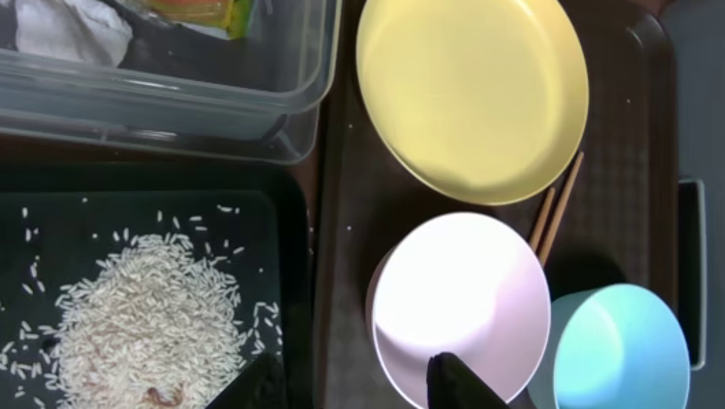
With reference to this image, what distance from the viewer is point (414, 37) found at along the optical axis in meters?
0.311

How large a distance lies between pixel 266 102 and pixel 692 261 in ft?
1.154

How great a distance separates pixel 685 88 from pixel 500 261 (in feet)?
0.769

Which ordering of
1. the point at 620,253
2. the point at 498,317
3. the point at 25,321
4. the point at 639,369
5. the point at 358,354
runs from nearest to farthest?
the point at 25,321 → the point at 358,354 → the point at 498,317 → the point at 639,369 → the point at 620,253

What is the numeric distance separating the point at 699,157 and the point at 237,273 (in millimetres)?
363

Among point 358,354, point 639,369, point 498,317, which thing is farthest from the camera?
point 639,369

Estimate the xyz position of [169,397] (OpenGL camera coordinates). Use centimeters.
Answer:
(-10.7, -10.7, -23.9)

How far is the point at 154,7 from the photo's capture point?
9.99 inches

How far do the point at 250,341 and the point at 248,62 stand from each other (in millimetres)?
169

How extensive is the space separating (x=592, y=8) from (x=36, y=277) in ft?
1.436

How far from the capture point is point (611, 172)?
14.38 inches

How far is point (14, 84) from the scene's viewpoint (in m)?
0.212

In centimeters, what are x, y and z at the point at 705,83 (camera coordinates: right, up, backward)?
(27.3, 9.6, -36.0)

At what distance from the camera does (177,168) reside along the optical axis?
0.775 ft

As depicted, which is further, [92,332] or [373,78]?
[373,78]

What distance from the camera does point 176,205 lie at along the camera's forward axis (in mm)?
255

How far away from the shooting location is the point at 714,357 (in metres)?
0.331

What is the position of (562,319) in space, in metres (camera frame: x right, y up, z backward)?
(0.133, -0.076, -0.296)

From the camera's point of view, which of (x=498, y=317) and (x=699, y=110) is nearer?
(x=498, y=317)

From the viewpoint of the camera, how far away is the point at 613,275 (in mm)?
356

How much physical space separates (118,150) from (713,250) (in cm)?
41.8

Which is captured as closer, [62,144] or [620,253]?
[62,144]

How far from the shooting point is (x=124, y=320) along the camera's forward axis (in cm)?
23.0
